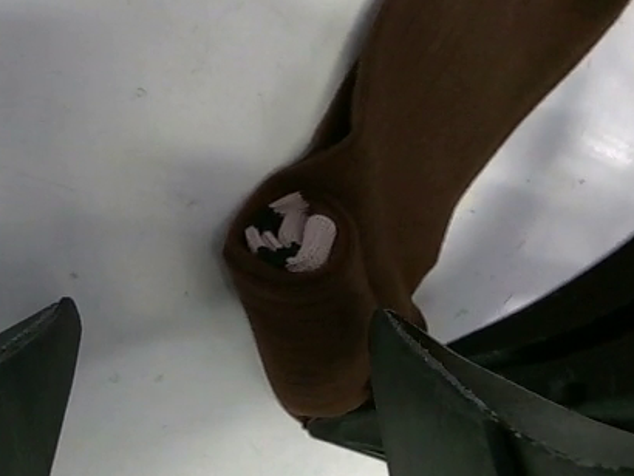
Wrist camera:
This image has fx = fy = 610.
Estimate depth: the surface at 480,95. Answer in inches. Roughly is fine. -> It's roughly 8 inches from the lens.
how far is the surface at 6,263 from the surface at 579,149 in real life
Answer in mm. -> Around 229 millimeters, point to point.
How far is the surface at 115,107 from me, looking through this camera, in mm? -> 137 millimeters or so.
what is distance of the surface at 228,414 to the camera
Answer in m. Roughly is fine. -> That's 0.20 meters.
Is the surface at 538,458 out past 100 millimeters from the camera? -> No.
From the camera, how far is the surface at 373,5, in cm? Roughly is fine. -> The surface at 373,5 sits about 17 centimeters away.
